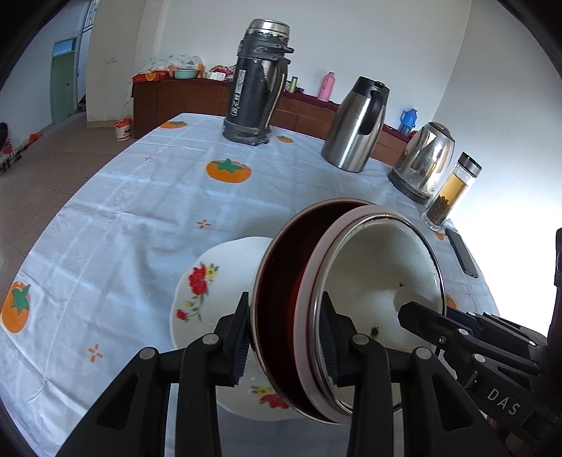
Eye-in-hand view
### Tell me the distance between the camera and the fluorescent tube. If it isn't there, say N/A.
N/A

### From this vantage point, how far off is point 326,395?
7.3 cm

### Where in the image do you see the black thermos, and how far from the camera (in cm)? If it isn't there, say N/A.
258,84, 39.4 cm

